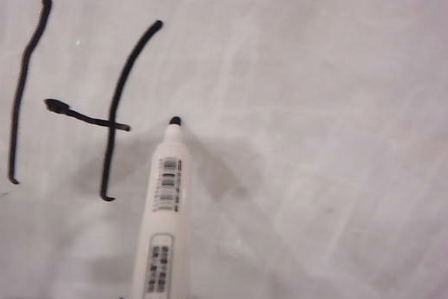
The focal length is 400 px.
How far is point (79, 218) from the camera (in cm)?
18.9
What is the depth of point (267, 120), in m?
0.157
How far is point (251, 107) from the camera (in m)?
0.155
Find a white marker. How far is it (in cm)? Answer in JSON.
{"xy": [161, 288], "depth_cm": 9.6}
